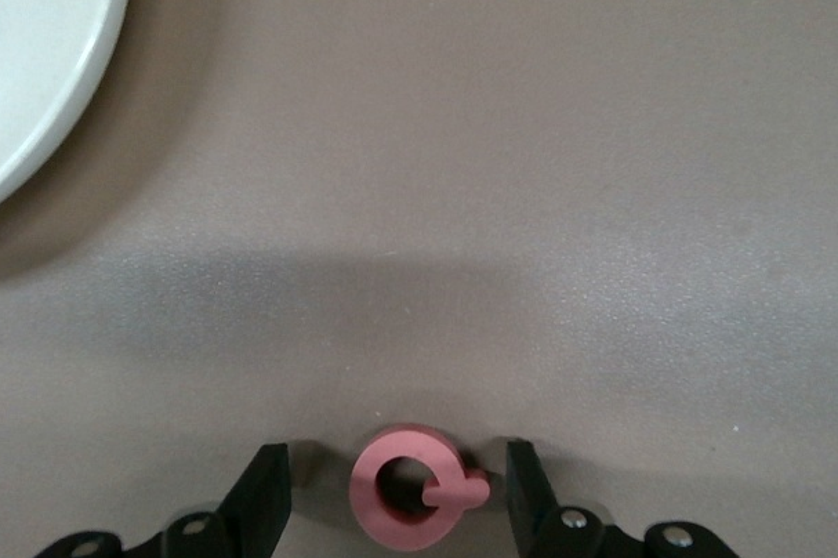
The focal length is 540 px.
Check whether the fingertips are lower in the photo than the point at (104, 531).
nope
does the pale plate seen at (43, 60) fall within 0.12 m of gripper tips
nope
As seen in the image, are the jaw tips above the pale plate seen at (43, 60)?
nope
